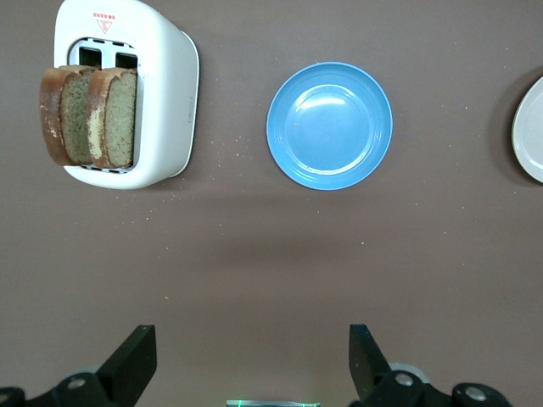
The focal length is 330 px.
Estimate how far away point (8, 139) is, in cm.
55.3
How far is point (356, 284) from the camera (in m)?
0.61
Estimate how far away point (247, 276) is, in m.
0.61
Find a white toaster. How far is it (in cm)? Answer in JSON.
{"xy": [165, 94], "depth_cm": 39.2}
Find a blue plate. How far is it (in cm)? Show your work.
Pixel: (330, 125)
Edges: (330, 62), (330, 190)
Span in pixels = 190 - 62 = 128 px
Actual span: about 19.8 cm
Distance = focal length * actual span / span in pixels = 330 * 19.8 / 128 = 51.0 cm
